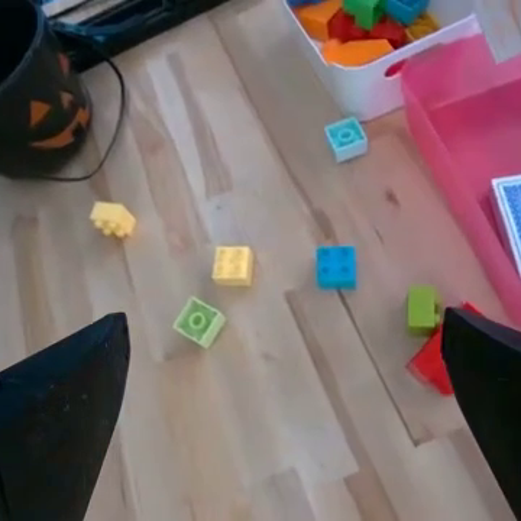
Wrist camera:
direction to move the blue four-stud block seen at (336, 258) to reach the yellow block seen at (233, 262), left or right: left
The move from the blue four-stud block seen at (336, 258) to the light-green block seen at (201, 320) in camera left/right, up/down and forward/back is 11.5 cm to the left, 5.4 cm down and 1.3 cm forward.
